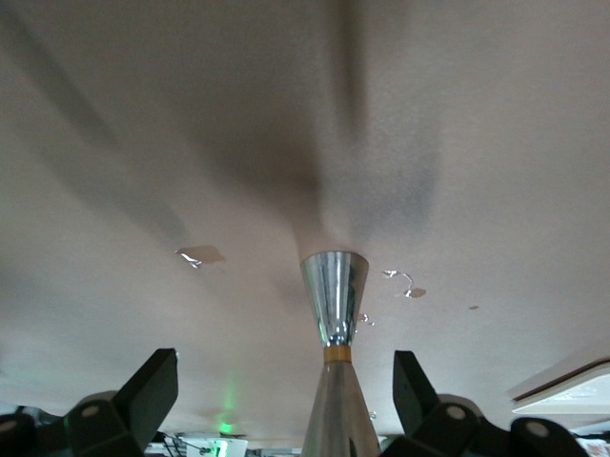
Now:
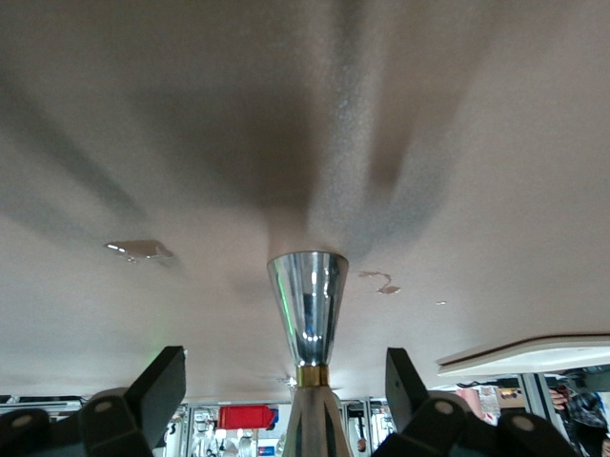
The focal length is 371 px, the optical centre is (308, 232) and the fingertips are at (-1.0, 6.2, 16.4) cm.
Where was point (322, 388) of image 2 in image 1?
[345, 365]
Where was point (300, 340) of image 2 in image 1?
[326, 326]
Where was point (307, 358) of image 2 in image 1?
[332, 339]
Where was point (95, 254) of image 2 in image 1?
[170, 263]
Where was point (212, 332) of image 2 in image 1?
[270, 347]
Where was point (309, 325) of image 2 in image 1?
[332, 309]
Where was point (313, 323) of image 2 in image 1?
[336, 307]
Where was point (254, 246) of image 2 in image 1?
[286, 247]
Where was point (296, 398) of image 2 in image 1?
[324, 374]
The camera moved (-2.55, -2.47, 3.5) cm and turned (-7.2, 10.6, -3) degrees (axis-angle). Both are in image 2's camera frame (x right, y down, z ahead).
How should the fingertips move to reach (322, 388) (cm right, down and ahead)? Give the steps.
Same point in image 1: (345, 365)
Lens distortion: small
With the camera's turn undone = (345, 365) rotated by (7.2, -10.6, 3) degrees = (270, 314)
Shift in y = 314 − 388 = -74 px
Pixels from centre = 314 − 232 = 82 px
Depth = (focal length × move down − pixels from centre × move ahead) / shift = (371 × (-2.47) − 82 × 3.5) / (-74) = (-916.37 − 287) / (-74) = -1203.37 / (-74) = 16.3 cm
Right of the camera = (x − centre x) × depth / focal length = (322 − 308) × 16.3 / 371 = 0.6 cm
Down from the camera = (y − centre y) × depth / focal length = (388 − 232) × 16.3 / 371 = 6.9 cm
Offset = (right, down, depth) − fingertips = (0.6, 6.9, 16.3) − (-1.0, 6.2, 16.4) = (1.6, 0.7, -0.1) cm
Is that point where the fingertips would close? yes
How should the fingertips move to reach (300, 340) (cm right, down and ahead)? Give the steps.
Same point in image 1: (326, 326)
Lens distortion: small
With the camera's turn undone = (326, 326) rotated by (7.2, -10.6, 3) degrees = (254, 277)
Shift in y = 277 − 340 = -63 px
Pixels from centre = 277 − 232 = 45 px
Depth = (focal length × move down − pixels from centre × move ahead) / shift = (371 × (-2.47) − 45 × 3.5) / (-63) = (-916.37 − 157.5) / (-63) = -1073.87 / (-63) = 17.0 cm
Right of the camera = (x − centre x) × depth / focal length = (300 − 308) × 17.0 / 371 = -0.4 cm
Down from the camera = (y − centre y) × depth / focal length = (340 − 232) × 17.0 / 371 = 4.9 cm
Offset = (right, down, depth) − fingertips = (-0.4, 4.9, 17.0) − (-1.0, 6.2, 16.4) = (0.6, -1.3, 0.6) cm
Is that point where the fingertips would close? maybe
